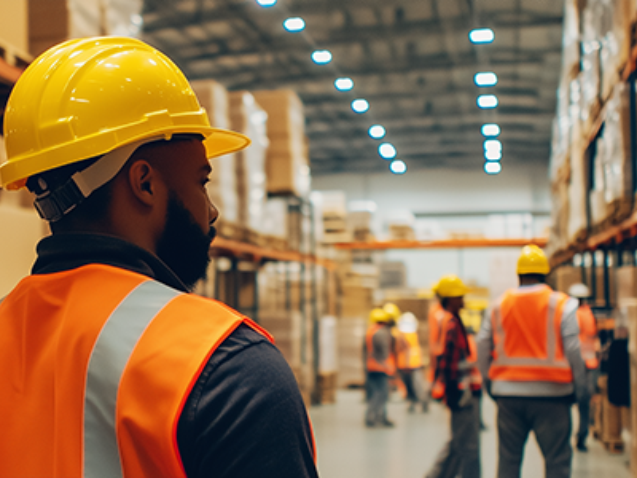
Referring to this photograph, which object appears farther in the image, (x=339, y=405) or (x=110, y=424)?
(x=339, y=405)

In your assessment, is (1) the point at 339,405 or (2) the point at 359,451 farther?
(1) the point at 339,405

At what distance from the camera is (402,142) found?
27.8 meters

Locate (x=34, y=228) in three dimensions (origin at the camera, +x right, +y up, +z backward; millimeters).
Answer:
(-1611, 59, -5900)

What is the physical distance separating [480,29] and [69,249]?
16.2 meters

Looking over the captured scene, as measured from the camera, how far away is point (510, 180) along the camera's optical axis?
102ft

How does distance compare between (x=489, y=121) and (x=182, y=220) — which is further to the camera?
(x=489, y=121)

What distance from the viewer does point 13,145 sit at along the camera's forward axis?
1.47 meters

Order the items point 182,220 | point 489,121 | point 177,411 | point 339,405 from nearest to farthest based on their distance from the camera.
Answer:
point 177,411
point 182,220
point 339,405
point 489,121

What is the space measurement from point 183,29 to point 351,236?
6271 mm

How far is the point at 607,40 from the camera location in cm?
958

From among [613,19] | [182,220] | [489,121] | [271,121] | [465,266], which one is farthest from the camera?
[465,266]

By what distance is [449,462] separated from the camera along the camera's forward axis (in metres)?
6.35

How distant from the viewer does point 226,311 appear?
1227 millimetres

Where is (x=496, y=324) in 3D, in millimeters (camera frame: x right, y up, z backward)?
(998, -491, -6385)

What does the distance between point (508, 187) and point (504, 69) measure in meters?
11.1

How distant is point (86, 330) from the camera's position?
124 centimetres

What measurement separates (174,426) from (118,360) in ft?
0.35

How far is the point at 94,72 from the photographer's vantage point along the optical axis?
1444 mm

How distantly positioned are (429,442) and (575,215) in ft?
10.3

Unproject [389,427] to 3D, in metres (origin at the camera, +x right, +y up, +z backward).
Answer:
(0.80, -2.21, -12.77)

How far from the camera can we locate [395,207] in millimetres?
31666

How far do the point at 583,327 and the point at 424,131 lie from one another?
62.4 ft
